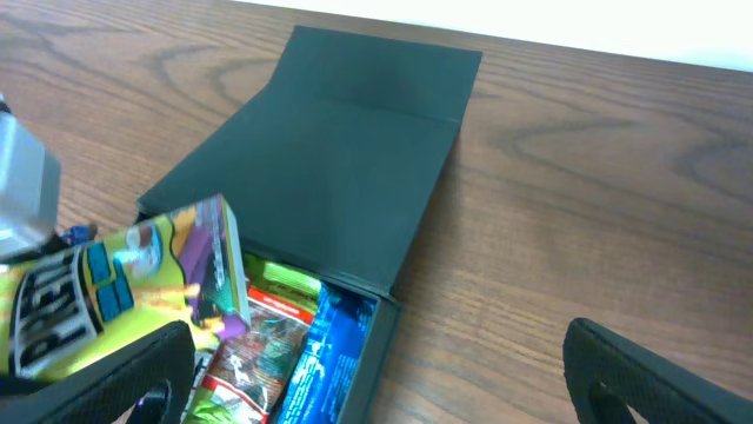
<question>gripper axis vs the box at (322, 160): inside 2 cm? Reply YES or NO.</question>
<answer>NO</answer>
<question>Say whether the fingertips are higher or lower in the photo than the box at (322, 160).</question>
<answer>lower</answer>
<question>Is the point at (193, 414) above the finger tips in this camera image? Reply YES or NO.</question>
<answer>NO</answer>
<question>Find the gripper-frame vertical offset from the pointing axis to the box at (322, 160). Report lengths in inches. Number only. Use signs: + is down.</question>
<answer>0.8</answer>
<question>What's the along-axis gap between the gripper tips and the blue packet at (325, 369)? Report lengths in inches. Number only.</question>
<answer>4.7</answer>
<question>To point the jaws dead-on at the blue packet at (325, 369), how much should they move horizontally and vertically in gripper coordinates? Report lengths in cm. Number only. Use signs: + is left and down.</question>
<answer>3.3, 13.5</answer>
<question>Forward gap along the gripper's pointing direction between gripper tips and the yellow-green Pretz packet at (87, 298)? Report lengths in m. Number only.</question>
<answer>0.077</answer>
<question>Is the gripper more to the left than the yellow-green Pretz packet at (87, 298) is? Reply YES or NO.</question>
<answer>NO</answer>
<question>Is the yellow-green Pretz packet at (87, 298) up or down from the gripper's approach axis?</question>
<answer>down</answer>
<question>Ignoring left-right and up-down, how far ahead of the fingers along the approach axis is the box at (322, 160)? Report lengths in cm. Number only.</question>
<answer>22.4</answer>
